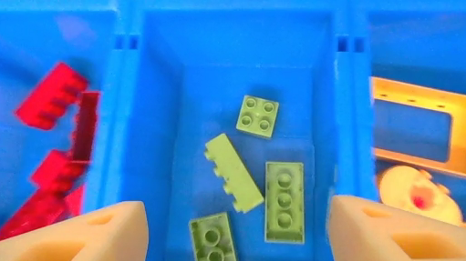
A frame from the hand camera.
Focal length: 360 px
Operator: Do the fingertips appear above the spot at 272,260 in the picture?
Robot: Yes
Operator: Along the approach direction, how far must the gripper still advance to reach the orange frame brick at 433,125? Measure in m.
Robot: 0.194 m
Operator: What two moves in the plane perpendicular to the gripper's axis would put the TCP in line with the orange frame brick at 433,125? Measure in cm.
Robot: Right 17.5 cm, then down 9.7 cm
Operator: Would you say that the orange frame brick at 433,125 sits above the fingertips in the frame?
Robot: Yes
